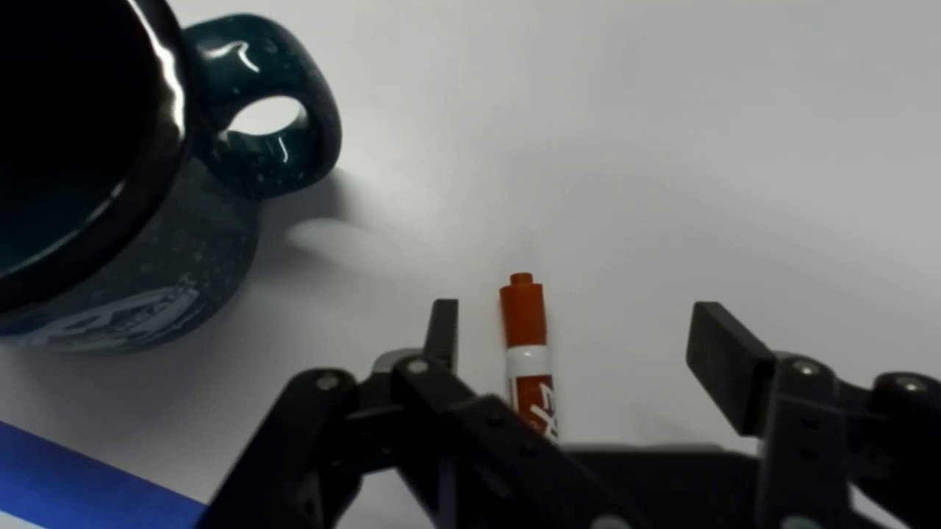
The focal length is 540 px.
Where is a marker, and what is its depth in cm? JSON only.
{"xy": [523, 316], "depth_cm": 20.8}
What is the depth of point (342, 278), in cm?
21.1
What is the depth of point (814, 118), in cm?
26.3
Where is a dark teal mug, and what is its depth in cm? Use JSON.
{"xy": [187, 243], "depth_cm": 14.5}
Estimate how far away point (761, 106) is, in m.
0.259
